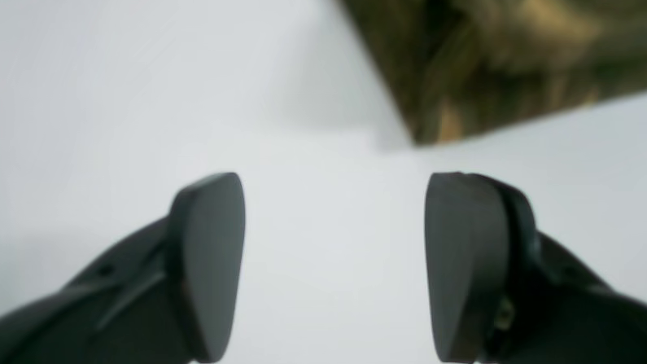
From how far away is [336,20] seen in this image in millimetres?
207

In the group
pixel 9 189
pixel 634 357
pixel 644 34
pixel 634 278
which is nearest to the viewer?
pixel 634 357

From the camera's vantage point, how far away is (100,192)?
0.841 feet

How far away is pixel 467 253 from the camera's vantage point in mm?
80

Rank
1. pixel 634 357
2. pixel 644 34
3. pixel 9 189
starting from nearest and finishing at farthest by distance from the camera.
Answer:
pixel 634 357 → pixel 644 34 → pixel 9 189

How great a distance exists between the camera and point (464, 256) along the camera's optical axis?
0.082 meters

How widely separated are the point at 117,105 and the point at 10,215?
10.5 centimetres

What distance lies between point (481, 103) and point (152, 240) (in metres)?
0.145

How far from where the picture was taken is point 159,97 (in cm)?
24.0

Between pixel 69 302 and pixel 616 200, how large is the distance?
0.638 ft

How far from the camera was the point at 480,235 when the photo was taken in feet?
0.257

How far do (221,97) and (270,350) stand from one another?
5.29 inches

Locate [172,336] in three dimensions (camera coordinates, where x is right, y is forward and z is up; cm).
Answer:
(-3.0, 8.6, -3.1)

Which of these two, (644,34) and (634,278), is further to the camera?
(634,278)

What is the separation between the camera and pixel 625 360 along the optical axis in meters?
0.058

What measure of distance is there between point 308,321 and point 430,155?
0.341ft

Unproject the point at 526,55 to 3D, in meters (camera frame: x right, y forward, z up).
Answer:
(0.059, 0.130, 0.036)

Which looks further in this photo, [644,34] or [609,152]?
[609,152]

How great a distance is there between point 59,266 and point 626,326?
293mm

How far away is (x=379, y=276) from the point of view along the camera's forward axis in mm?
210

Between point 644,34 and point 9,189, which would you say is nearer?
point 644,34

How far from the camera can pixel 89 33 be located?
0.817ft

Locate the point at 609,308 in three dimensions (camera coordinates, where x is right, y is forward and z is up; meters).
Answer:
(0.043, 0.062, -0.019)
